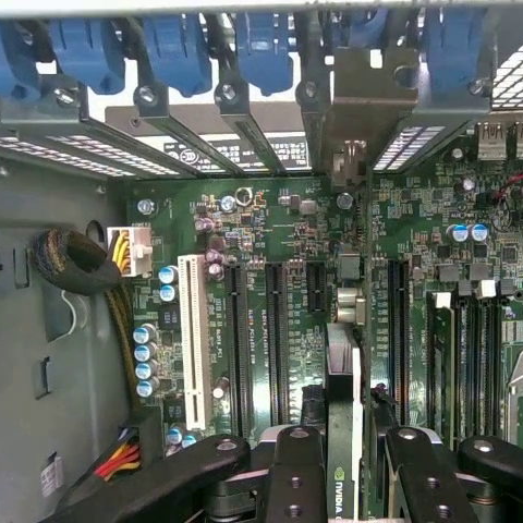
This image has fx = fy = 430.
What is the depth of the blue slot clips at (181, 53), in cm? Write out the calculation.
Actual span ~ 1.3 cm
Opposite edges: (150, 61), (206, 47)
Span in the image = sqrt((206 - 150)**2 + (61 - 47)**2) = 58 px
Depth = focal length * actual span / span in the image = 430 * 1.3 / 58 = 9.6 cm
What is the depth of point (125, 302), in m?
0.213
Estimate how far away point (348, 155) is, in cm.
16.3
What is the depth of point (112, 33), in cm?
9.6
